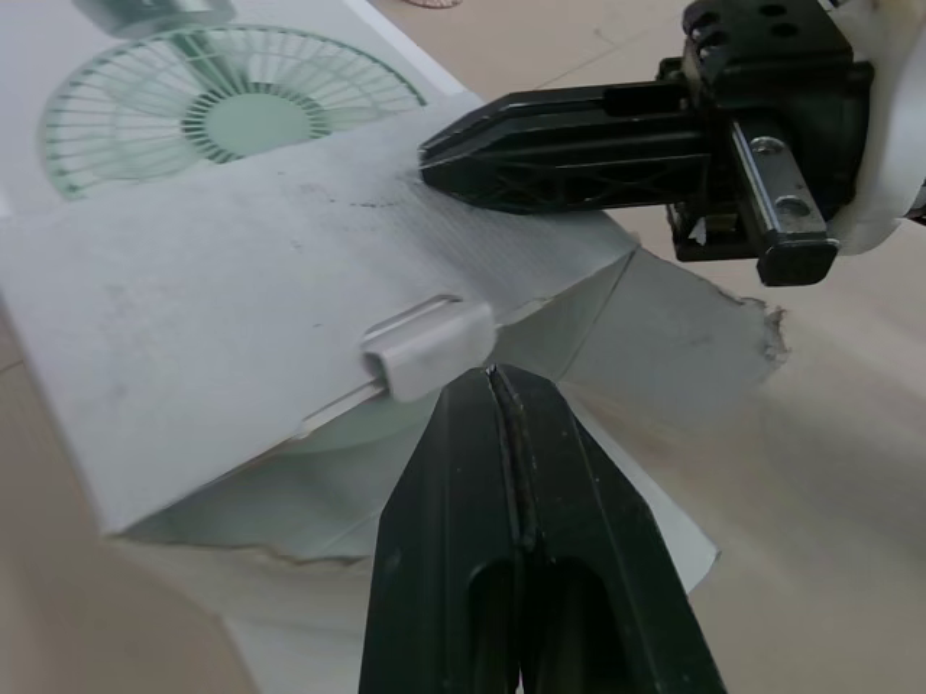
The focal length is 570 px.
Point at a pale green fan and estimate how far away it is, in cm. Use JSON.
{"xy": [178, 100], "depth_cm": 17.4}
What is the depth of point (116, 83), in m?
0.173
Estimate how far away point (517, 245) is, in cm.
16.4
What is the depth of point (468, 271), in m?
0.156
